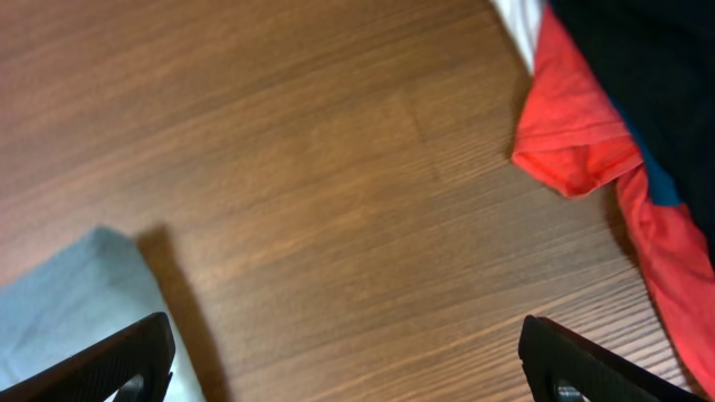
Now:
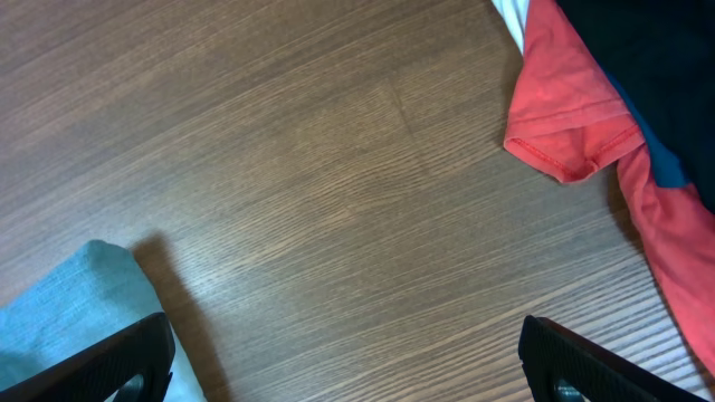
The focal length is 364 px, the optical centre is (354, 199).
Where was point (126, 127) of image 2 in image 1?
[139, 118]
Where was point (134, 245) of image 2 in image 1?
[138, 236]
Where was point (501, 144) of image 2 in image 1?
[509, 157]
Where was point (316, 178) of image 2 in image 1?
[329, 179]
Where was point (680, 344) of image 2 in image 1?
[672, 356]
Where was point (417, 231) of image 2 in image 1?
[426, 236]
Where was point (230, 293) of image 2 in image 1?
[235, 289]
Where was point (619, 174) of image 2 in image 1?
[618, 191]
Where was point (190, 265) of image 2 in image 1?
[195, 259]
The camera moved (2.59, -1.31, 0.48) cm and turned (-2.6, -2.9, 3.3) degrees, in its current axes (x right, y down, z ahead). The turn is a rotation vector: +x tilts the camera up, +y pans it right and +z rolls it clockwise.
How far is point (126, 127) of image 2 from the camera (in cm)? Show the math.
In image 1: (139, 118)
Lens distortion: small
With the camera's turn undone = (139, 118) rotated by (2.6, 2.9, -3.3) degrees = (156, 115)
Shift in x = 156 − 126 = 30 px
Pixels from centre = 156 − 354 = -198 px
Depth = (focal length × move right − pixels from centre × move ahead) ÷ shift = (364 × 2.59 − (-198) × 0.48) ÷ 30 = (942.76 − (-95.04)) ÷ 30 = 1037.8 ÷ 30 = 34.6 cm
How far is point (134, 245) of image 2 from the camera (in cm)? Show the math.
In image 1: (138, 236)
Lens distortion: small
With the camera's turn undone = (138, 236) rotated by (2.6, 2.9, -3.3) degrees = (165, 230)
Shift in x = 165 − 134 = 31 px
Pixels from centre = 165 − 354 = -189 px
Depth = (focal length × move right − pixels from centre × move ahead) ÷ shift = (364 × 2.59 − (-189) × 0.48) ÷ 31 = (942.76 − (-90.72)) ÷ 31 = 1033.48 ÷ 31 = 33.3 cm
